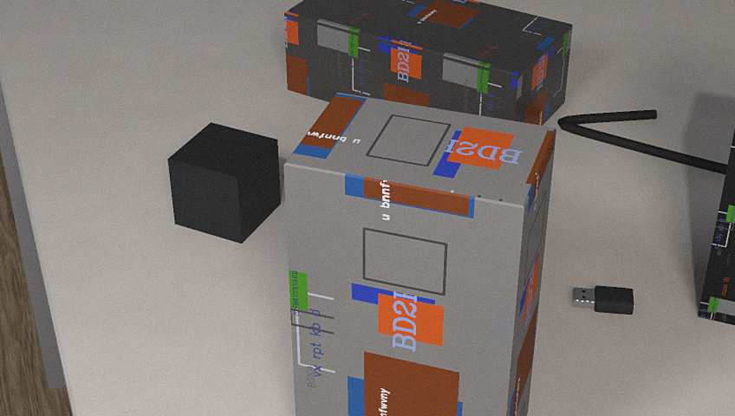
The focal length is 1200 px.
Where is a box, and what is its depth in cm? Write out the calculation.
Location: (415, 260)
Opposite edges: (288, 251), (541, 276)
Apparent size = √((541 − 288)² + (276 − 251)²) = 254 px
Physical size ≈ 11.4 cm
Depth = focal length × physical size / apparent size = 1200 × 11.4 / 254 = 53.9 cm
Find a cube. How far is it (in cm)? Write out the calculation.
Location: (224, 182)
Opposite edges: (210, 234), (237, 129)
Apparent size = √((237 − 210)² + (234 − 129)²) = 108 px
Physical size ≈ 6.7 cm
Depth = focal length × physical size / apparent size = 1200 × 6.7 / 108 = 74.4 cm
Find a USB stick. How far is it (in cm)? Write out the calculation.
Location: (605, 299)
Opposite edges: (573, 296), (633, 301)
Apparent size = √((633 − 573)² + (301 − 296)²) = 60 px
Physical size ≈ 3.3 cm
Depth = focal length × physical size / apparent size = 1200 × 3.3 / 60 = 66.0 cm
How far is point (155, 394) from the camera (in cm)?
61.5
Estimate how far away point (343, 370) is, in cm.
53.9
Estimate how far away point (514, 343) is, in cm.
50.4
